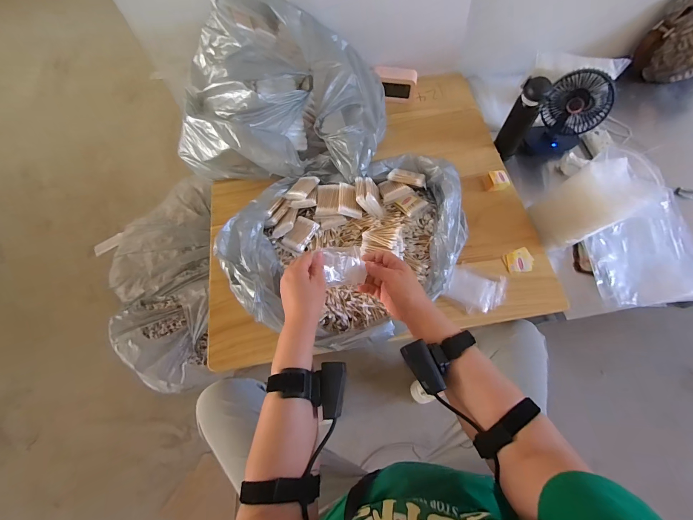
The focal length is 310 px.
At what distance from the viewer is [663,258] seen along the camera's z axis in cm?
73.7

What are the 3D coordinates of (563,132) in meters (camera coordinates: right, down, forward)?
(0.604, -0.353, 0.855)

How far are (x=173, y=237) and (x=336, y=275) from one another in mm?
954

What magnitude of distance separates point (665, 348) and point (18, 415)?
7.945 feet

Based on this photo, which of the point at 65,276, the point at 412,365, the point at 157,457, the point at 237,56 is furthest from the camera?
the point at 65,276

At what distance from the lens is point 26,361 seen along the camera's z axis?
4.055ft

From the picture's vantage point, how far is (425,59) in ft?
3.18

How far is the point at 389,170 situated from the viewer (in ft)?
2.33

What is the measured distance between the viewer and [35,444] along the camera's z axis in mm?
1120

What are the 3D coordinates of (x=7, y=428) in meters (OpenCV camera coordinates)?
(-1.265, 0.627, 1.145)

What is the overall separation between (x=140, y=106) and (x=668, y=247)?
250.7cm

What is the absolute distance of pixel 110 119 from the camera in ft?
6.16

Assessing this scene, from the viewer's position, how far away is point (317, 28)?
2.331 ft

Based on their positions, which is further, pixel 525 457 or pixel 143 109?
pixel 143 109

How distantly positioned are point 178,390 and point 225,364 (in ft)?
1.63

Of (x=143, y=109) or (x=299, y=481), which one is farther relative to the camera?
(x=143, y=109)

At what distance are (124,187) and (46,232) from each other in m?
0.34

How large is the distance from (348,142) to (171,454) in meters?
1.14

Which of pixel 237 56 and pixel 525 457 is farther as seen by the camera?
pixel 237 56

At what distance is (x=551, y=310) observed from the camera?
24.79 inches

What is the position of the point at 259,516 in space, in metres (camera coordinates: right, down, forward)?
(-0.091, 0.268, 0.321)

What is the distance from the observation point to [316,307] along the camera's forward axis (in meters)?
0.45

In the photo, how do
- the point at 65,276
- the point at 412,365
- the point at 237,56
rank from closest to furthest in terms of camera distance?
the point at 412,365
the point at 237,56
the point at 65,276
